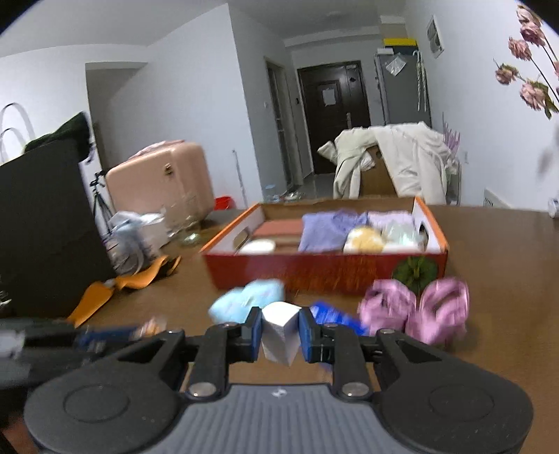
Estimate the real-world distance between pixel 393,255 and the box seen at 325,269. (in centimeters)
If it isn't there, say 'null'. Approximately 8.2 cm.
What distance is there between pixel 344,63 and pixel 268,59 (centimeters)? Approximately 155.6 cm.
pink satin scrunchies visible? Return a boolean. True
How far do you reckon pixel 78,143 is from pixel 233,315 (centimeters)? Approximately 45.8 cm.
